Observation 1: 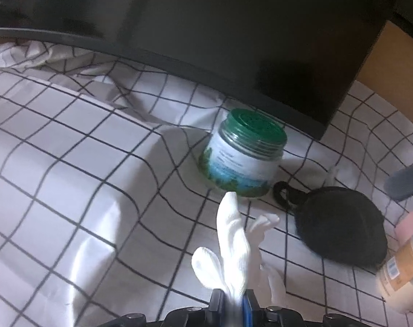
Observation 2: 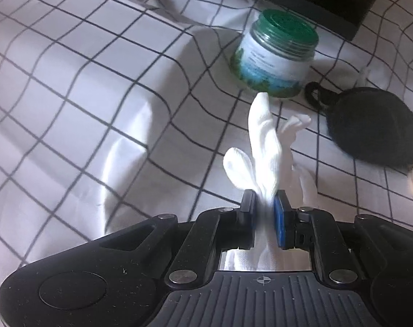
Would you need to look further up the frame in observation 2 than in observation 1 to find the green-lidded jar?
yes
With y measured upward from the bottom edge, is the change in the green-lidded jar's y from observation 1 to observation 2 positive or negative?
positive
